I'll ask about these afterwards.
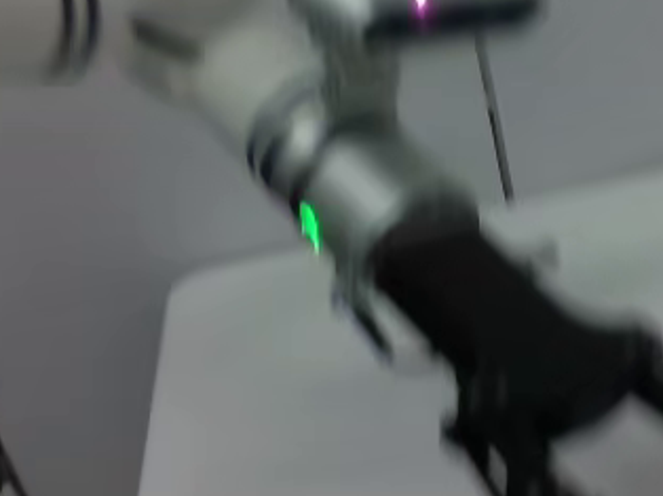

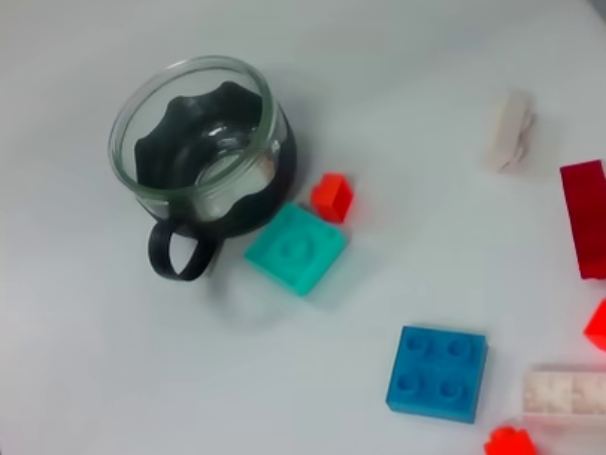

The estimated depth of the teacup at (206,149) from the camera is 41.9 centimeters.
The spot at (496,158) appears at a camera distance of 37.0 centimeters.
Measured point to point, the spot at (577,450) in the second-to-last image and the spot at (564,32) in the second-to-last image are 29.6 centimeters apart.
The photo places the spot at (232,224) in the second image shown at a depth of 38.5 centimeters.
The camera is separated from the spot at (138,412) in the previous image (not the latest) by 92.8 centimeters.
